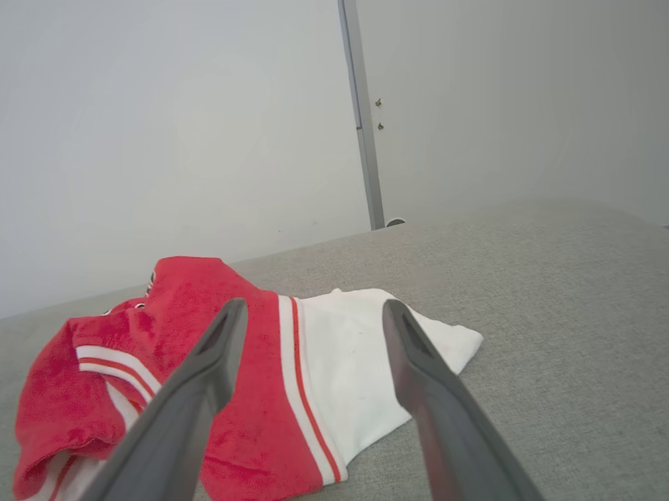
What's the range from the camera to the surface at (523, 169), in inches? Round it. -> The camera is 27 in from the surface at (523, 169).
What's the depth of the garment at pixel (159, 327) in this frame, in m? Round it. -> I'd estimate 0.19 m.
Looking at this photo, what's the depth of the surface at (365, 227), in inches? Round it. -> The camera is 25 in from the surface at (365, 227).
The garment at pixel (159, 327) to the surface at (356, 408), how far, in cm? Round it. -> Approximately 12 cm.
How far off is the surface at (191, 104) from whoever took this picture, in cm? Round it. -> Looks like 49 cm.
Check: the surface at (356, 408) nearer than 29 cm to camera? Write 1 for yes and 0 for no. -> 1
